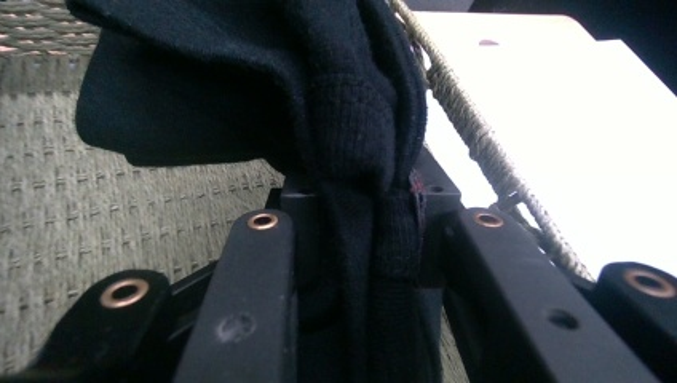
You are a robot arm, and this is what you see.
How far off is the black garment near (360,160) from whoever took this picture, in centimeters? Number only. 7.9
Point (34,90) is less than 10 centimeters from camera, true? no
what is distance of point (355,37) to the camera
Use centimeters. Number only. 8.3
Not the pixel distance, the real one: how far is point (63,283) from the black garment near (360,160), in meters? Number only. 0.201
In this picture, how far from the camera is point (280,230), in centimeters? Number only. 7.6
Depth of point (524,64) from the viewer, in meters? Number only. 0.449
